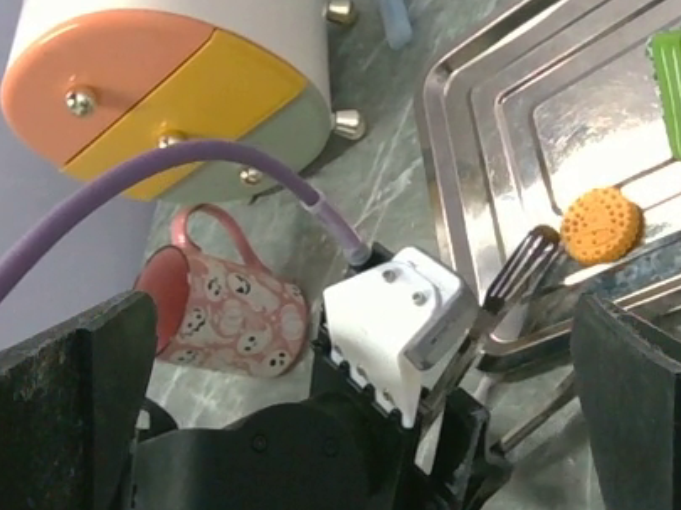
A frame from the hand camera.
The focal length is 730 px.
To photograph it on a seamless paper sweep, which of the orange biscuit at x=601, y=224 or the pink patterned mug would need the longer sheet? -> The pink patterned mug.
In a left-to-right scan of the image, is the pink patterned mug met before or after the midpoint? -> Before.
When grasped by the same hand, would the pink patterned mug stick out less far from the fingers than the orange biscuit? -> No.
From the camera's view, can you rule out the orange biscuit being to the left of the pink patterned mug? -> Yes.
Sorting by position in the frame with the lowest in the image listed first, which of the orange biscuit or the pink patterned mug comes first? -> The pink patterned mug.
